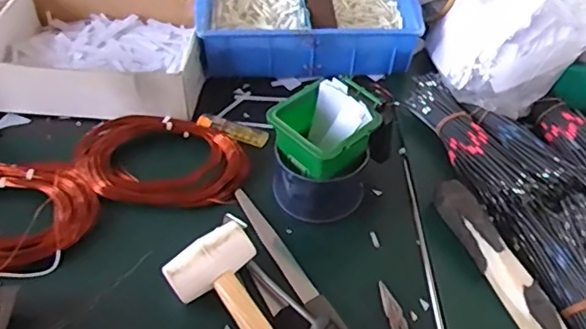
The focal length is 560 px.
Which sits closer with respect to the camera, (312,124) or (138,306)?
(138,306)

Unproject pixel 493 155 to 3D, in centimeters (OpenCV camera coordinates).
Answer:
(22.9, -1.0, 61.8)

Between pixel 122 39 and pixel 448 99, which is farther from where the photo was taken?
pixel 122 39

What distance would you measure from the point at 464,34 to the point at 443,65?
0.05m

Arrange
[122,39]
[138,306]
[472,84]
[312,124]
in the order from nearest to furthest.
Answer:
[138,306] < [312,124] < [472,84] < [122,39]

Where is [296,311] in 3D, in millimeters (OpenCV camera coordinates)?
(5, 138, 529)

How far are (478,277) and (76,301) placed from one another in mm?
383

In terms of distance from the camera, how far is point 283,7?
782 mm

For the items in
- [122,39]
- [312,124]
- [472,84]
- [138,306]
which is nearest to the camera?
[138,306]

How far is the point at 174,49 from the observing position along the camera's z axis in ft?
2.53

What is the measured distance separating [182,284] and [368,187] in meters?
0.23

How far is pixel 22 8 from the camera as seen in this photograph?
759 mm

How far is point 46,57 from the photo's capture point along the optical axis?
28.52 inches

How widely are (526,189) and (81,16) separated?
623 mm

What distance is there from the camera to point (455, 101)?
0.69 meters

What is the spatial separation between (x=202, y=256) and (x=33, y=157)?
0.926ft

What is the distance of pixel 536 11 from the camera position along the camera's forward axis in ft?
2.05

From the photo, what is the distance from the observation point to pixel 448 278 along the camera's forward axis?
0.56 meters

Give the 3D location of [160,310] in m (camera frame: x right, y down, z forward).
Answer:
(-0.119, 0.132, 0.527)

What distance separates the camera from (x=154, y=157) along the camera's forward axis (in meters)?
0.68

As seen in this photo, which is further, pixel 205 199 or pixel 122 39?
pixel 122 39

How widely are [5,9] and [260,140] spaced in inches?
14.21

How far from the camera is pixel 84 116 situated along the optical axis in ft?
2.37
